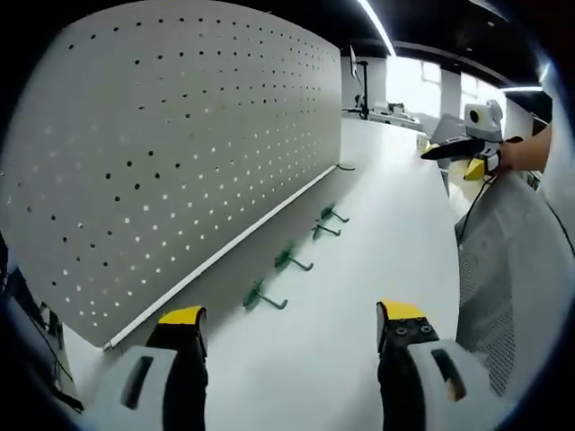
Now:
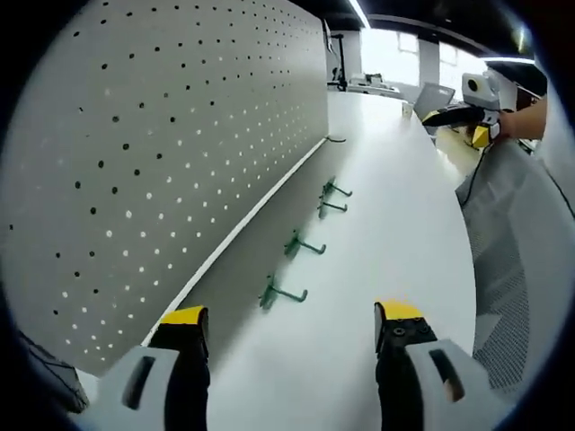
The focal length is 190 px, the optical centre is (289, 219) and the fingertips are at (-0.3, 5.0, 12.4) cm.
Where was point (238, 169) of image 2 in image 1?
[245, 186]
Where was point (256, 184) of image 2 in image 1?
[260, 202]
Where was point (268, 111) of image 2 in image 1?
[278, 136]
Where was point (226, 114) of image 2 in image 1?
[239, 136]
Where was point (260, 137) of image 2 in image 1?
[269, 159]
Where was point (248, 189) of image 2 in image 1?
[252, 205]
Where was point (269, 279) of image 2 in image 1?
[255, 285]
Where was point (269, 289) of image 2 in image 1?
[254, 293]
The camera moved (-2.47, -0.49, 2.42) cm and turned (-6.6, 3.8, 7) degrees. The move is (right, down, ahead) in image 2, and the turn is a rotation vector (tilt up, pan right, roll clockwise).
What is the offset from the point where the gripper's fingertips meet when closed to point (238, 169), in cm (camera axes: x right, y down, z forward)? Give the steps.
Match in image 1: (245, 186)
Lens distortion: small
Corrected for the turn = (245, 186) rotated by (6.6, -3.8, -7) degrees = (225, 169)
Shift in x = 225 - 238 = -13 px
Pixels from centre = 225 - 289 = -64 px
Depth = (focal length · move right - pixels from centre · move ahead) / shift = (190 · (-2.47) - (-64) · 2.42) / (-13) = (-469.3 - (-154.88)) / (-13) = -314.42 / (-13) = 24.2 cm
Right of the camera ≈ -6.9 cm
Down from the camera ≈ -6.7 cm
Offset = (right, down, depth) - fingertips = (-6.9, -6.7, 24.2) - (-0.3, 5.0, 12.4) = (-6.6, -11.7, 11.8) cm
Between the fingers? no
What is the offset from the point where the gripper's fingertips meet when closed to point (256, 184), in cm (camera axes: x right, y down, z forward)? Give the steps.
Match in image 1: (260, 202)
Lens distortion: small
Corrected for the turn = (260, 202) rotated by (6.6, -3.8, -7) degrees = (243, 184)
Shift in x = 243 - 256 = -13 px
Pixels from centre = 243 - 289 = -46 px
Depth = (focal length · move right - pixels from centre · move ahead) / shift = (190 · (-2.47) - (-46) · 2.42) / (-13) = (-469.3 - (-111.32)) / (-13) = -357.98 / (-13) = 27.5 cm
Right of the camera ≈ -4.9 cm
Down from the camera ≈ -5.2 cm
Offset = (right, down, depth) - fingertips = (-4.9, -5.2, 27.5) - (-0.3, 5.0, 12.4) = (-4.6, -10.2, 15.1) cm
Between the fingers? no
